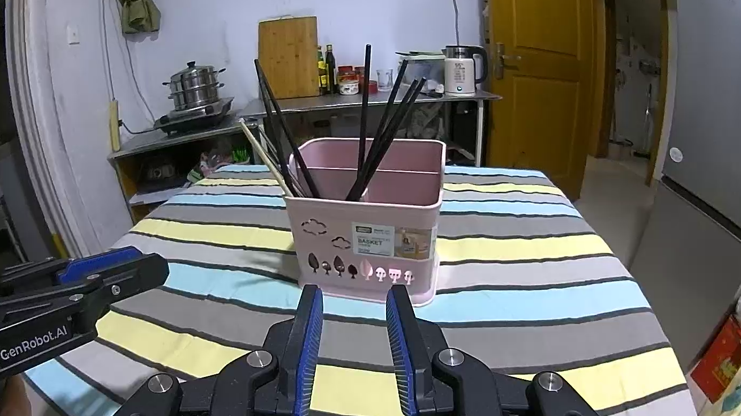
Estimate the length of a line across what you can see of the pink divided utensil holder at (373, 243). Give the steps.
Actual size ≈ 13.8 cm
Edges: (288, 214), (437, 223)
Size in the image = √((437 - 288)² + (223 - 214)²) = 149 px
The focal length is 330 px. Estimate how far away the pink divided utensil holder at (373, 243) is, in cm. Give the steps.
Distance = focal length × actual size / size in the image = 330 × 13.8 / 149 = 30.6 cm
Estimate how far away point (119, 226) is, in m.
1.281
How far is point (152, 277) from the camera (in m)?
0.154
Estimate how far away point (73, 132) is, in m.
0.944
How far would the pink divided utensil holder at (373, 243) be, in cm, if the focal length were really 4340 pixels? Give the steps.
Distance = focal length × actual size / size in the image = 4340 × 13.8 / 149 = 402.0 cm
